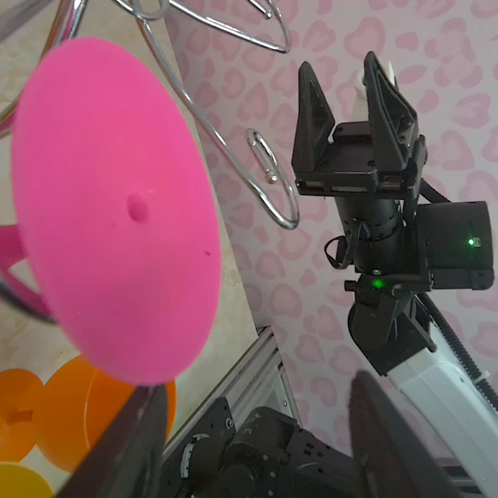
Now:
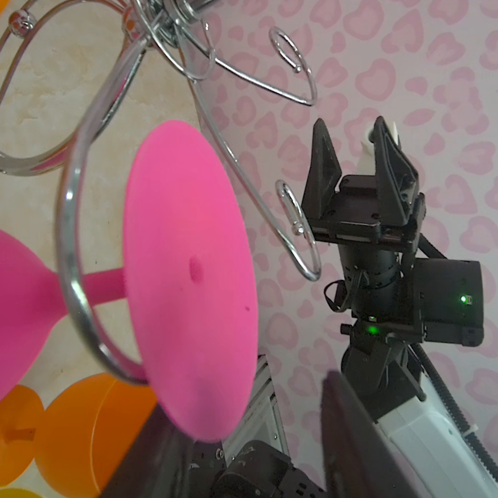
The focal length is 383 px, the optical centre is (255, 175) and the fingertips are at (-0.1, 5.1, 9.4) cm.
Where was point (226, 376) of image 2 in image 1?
[181, 323]
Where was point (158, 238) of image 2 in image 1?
[79, 171]
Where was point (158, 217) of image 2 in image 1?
[79, 147]
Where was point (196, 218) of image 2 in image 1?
[139, 156]
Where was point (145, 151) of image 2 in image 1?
[50, 69]
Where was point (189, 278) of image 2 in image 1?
[129, 217]
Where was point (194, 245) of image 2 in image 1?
[134, 181]
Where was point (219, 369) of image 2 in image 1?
[172, 317]
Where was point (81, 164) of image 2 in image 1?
out of view
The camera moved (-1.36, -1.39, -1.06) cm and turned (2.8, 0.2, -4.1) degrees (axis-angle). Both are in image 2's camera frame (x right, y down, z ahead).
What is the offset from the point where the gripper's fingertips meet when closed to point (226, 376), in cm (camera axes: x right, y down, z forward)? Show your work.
In image 1: (181, 323)
Lens distortion: small
With the camera's turn undone = (181, 323) rotated by (-2.8, -0.2, 4.1) degrees = (167, 339)
Shift in x = 167 - 226 = -59 px
Pixels from centre = 167 - 255 = -88 px
Depth = (focal length · move right - pixels from centre · move ahead) / shift = (383 · (-1.36) - (-88) · (-1.06)) / (-59) = (-520.88 - 93.28) / (-59) = -614.16 / (-59) = 10.4 cm
Right of the camera ≈ -0.8 cm
Down from the camera ≈ 5.1 cm
Offset = (right, down, depth) - fingertips = (-0.8, 5.1, 10.4) - (-0.1, 5.1, 9.4) = (-0.7, 0.0, 1.0) cm
Would the fingertips close on that exact spot? maybe
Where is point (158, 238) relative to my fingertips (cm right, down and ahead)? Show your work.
In image 1: (79, 171)
Lens distortion: small
With the camera's turn undone = (79, 171) rotated by (-2.8, -0.2, 4.1) degrees = (77, 177)
Shift in x = 77 - 158 = -81 px
Pixels from centre = 77 - 255 = -178 px
Depth = (focal length · move right - pixels from centre · move ahead) / shift = (383 · (-1.36) - (-178) · (-1.06)) / (-81) = (-520.88 - 188.68) / (-81) = -709.56 / (-81) = 8.8 cm
Right of the camera = (x - centre x) · depth / focal length = (158 - 255) · 8.8 / 383 = -2.2 cm
Down from the camera = (y - centre y) · depth / focal length = (238 - 175) · 8.8 / 383 = 1.4 cm
Offset = (right, down, depth) - fingertips = (-2.2, 1.4, 8.8) - (-0.1, 5.1, 9.4) = (-2.1, -3.7, -0.6) cm
Would the fingertips close on that exact spot? no
